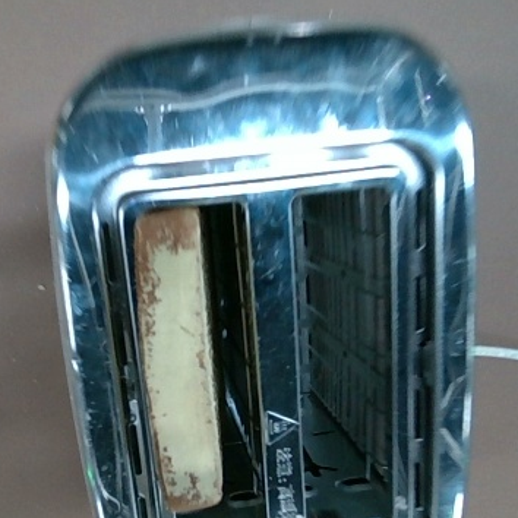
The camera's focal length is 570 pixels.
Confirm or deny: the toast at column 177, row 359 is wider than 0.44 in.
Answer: yes
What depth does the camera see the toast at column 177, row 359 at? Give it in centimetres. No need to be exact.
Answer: 21 cm
